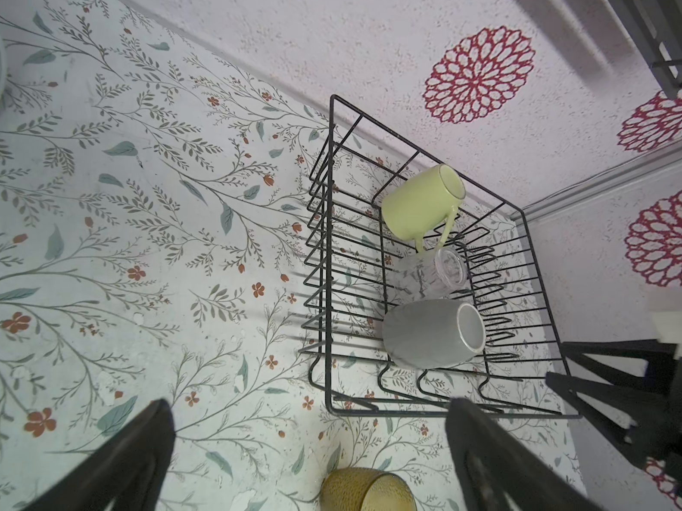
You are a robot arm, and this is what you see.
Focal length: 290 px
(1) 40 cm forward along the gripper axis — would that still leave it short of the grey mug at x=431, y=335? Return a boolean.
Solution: False
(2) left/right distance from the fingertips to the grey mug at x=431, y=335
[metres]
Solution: Probably 0.132 m right.
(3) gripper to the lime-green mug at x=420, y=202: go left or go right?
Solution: Hmm, right.
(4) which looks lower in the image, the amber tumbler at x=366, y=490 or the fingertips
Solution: In the image, the amber tumbler at x=366, y=490 appears lower than the fingertips.
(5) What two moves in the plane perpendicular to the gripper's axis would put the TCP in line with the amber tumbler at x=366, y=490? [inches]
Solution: Shift 1.7 in right and 8.2 in down.
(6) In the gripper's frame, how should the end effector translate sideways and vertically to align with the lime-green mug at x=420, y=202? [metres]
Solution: You'd move 0.146 m right and 0.042 m down.
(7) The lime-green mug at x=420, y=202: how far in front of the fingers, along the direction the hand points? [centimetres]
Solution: Approx. 33.9 cm.
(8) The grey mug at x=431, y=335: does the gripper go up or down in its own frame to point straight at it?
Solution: It's down.
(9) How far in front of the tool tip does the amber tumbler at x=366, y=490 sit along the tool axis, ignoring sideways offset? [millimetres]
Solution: 77 mm more.
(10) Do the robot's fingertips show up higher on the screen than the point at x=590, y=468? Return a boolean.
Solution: True.
